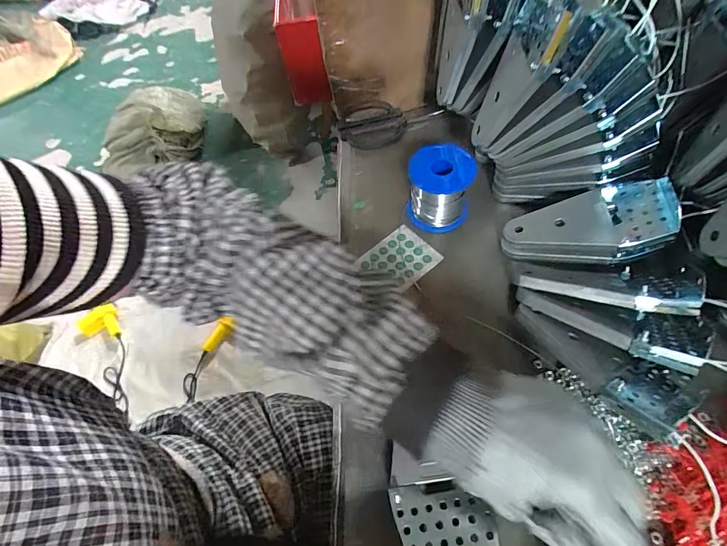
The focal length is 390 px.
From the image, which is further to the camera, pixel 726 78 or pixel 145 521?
pixel 726 78

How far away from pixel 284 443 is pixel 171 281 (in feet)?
0.857

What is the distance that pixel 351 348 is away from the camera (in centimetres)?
22.2

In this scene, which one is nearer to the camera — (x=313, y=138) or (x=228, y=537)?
(x=228, y=537)

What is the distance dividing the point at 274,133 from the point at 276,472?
53.64 inches

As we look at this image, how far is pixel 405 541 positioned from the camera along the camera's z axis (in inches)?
10.00

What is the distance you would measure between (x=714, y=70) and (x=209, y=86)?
2210mm

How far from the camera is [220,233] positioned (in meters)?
0.271

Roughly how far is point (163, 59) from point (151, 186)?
8.485 feet

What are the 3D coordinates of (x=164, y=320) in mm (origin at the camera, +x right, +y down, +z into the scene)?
(-664, 157, 1295)

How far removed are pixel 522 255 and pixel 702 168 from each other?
150 millimetres

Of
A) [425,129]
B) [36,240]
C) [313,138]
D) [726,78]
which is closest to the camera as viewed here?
[36,240]

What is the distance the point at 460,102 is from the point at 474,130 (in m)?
0.045

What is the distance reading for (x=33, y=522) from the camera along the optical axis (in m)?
0.157

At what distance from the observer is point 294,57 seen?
0.569 meters

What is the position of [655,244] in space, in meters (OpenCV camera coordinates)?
(0.256, -0.025, 0.339)

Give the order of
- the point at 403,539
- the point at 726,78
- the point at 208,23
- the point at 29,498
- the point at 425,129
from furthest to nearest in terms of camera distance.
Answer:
the point at 208,23 → the point at 425,129 → the point at 726,78 → the point at 403,539 → the point at 29,498

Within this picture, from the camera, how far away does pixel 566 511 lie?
7.40 inches

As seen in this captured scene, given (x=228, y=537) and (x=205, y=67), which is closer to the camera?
(x=228, y=537)

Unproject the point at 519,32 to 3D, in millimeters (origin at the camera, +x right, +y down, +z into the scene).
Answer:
(128, -197, 318)

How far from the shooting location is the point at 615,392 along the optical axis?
304mm

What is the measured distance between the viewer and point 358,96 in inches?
20.33

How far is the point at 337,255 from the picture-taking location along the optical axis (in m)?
0.283
